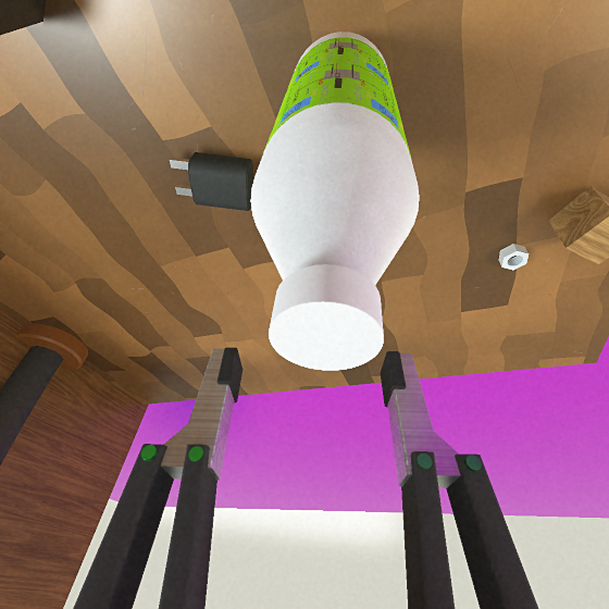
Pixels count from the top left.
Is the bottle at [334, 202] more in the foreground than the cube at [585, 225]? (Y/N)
Y
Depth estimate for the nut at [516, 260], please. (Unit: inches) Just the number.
11.8
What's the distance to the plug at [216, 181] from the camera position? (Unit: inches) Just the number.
9.7
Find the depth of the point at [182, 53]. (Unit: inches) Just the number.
8.3
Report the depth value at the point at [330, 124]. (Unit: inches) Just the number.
4.2
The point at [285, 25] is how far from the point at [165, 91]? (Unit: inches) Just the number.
3.5
